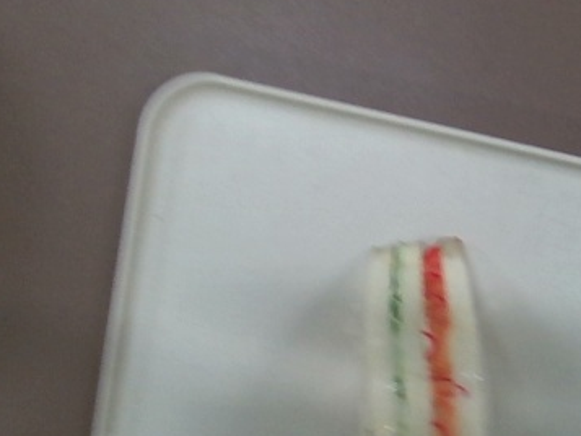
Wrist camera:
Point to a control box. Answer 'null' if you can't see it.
null
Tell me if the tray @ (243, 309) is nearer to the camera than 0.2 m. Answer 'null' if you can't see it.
nope
